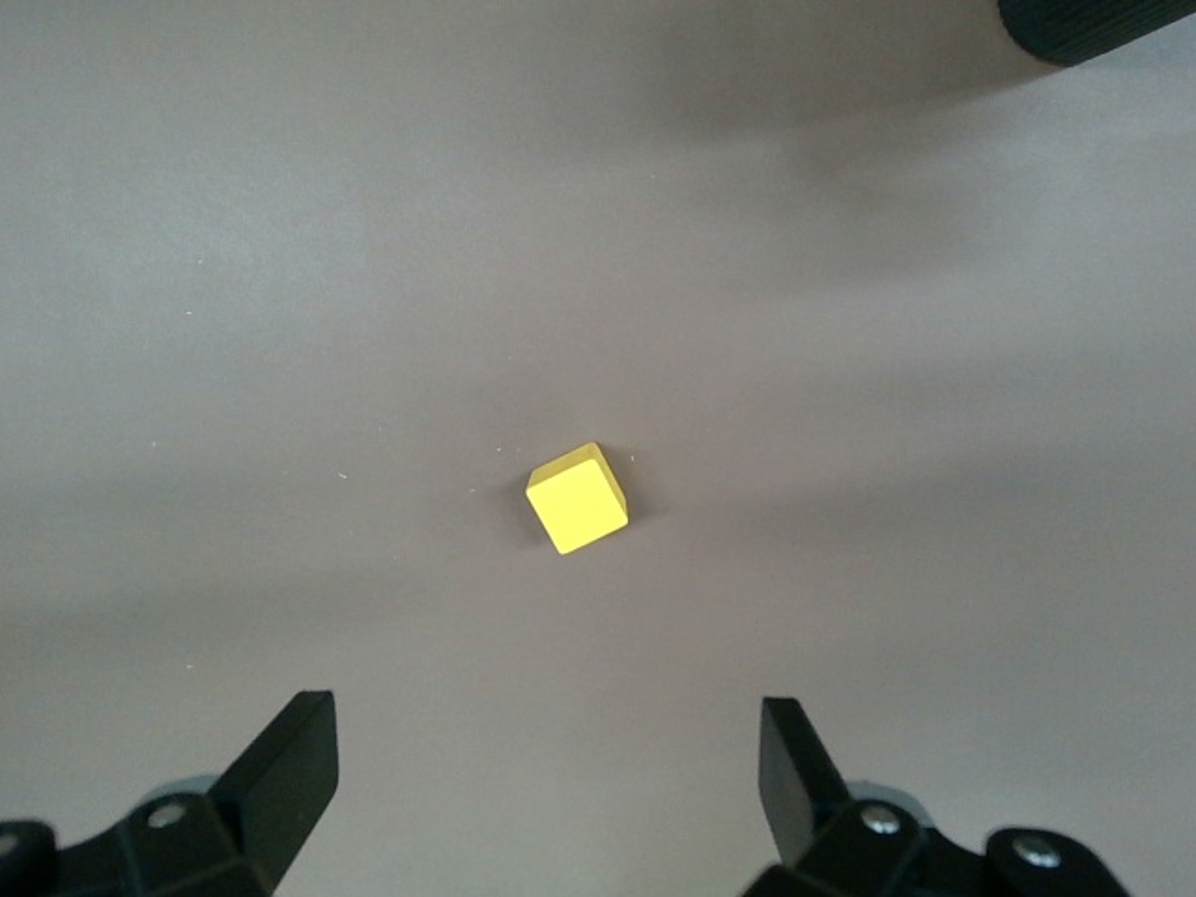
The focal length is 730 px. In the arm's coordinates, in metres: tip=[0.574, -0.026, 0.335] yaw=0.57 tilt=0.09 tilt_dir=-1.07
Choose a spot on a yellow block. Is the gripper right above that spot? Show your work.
Yellow block: pixel (574, 494)
Where the gripper would land: (584, 439)
Error right in the picture ≈ -0.005 m
Error up in the picture ≈ -0.026 m
Picture right, in the arm's axes = (cos(yaw), sin(yaw)) = (cos(0.57), sin(0.57)) = (0.842, 0.540)
Picture up, in the arm's axes = (-sin(yaw), cos(yaw)) = (-0.540, 0.842)
Move = error right × picture right + error up × picture up = -0.005 × (0.842, 0.540) + (-0.026) × (-0.540, 0.842) = (0.010, -0.025) m
Goal = tip + move = (0.574, -0.026) + (0.010, -0.025) = (0.584, -0.051) m
Length of the move = √(0.010² + (-0.025)²) = 0.027 m
Lined up (within 0.02 m)? 0.027 ≥ 0.02, so no
